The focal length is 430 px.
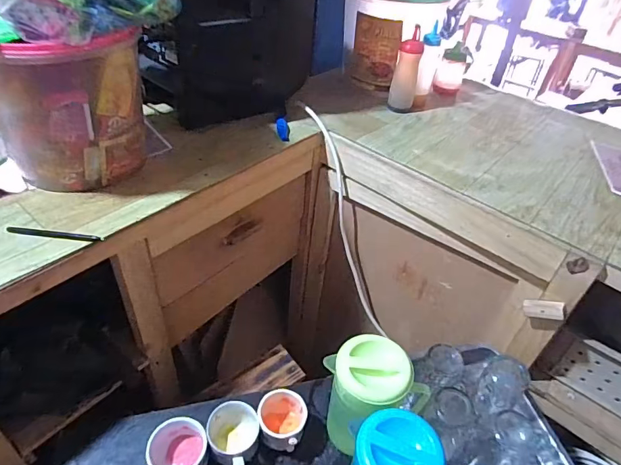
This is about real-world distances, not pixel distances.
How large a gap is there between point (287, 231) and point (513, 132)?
1.925 feet

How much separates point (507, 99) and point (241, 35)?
29.94 inches

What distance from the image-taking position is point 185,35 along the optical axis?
766 mm

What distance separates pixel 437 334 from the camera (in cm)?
102.4

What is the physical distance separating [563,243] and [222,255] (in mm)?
636

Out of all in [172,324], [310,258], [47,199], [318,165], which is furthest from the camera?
[310,258]

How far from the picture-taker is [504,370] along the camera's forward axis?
28.48 inches

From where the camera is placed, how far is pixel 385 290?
1054mm

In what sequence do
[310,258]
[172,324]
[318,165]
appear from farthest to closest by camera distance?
[310,258] → [318,165] → [172,324]

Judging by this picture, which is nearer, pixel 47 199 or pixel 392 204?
pixel 47 199

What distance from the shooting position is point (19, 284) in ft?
1.840

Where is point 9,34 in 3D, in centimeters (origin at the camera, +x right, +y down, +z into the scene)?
(-37.9, -25.0, 54.0)

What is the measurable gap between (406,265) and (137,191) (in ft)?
1.943

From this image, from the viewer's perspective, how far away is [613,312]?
1.022 m

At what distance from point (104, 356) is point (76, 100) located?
0.452 metres

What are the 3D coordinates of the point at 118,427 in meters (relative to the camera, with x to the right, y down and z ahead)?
(-0.325, 0.329, 0.724)

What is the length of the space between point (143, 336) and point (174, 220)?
244 millimetres

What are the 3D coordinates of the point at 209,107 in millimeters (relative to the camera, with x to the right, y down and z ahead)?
(-208, -257, 884)

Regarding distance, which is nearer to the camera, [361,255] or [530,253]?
[530,253]

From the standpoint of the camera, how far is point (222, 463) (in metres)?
0.669

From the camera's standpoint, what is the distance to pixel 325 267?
117.1cm

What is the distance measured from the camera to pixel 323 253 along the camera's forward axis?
113.6cm

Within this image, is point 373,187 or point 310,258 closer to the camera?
point 373,187
